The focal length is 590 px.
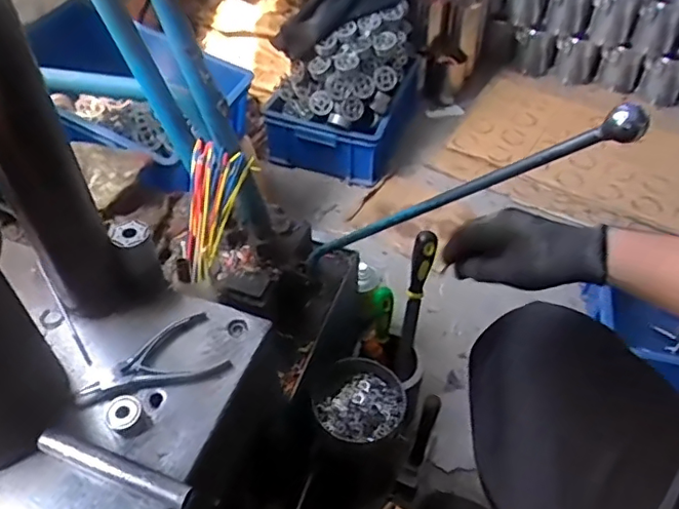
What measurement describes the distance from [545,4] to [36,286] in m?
1.718

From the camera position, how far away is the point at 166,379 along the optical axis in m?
0.541

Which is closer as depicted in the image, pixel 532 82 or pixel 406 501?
pixel 406 501

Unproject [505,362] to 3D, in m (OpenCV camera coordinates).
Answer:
(0.156, 0.102, 0.555)

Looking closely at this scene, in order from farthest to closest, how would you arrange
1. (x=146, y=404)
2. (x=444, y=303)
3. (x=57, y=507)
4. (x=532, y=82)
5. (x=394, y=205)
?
1. (x=532, y=82)
2. (x=394, y=205)
3. (x=444, y=303)
4. (x=146, y=404)
5. (x=57, y=507)

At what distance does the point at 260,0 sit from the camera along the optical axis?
1.756 meters

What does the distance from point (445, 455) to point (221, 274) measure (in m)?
0.484

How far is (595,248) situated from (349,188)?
89.9 cm

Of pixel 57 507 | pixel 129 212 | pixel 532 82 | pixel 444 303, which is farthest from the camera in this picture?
pixel 532 82

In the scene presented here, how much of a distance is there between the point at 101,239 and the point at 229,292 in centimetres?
20.2

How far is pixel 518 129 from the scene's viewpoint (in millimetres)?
1579

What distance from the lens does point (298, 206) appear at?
1365 mm

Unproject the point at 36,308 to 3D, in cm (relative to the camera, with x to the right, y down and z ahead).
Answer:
(-31.5, 5.6, 61.1)

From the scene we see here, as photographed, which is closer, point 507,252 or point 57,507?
point 57,507

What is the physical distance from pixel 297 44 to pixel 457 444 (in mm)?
894

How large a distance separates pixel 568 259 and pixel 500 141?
3.478 feet

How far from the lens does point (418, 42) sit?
1641 millimetres

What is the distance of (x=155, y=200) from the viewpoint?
854 mm

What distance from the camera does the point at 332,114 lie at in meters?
1.305

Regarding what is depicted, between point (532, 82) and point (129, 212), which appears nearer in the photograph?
point (129, 212)

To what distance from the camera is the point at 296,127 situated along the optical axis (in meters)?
1.363

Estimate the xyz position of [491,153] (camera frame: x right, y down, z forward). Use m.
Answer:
(0.391, -0.259, 1.508)

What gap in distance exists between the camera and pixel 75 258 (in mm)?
537
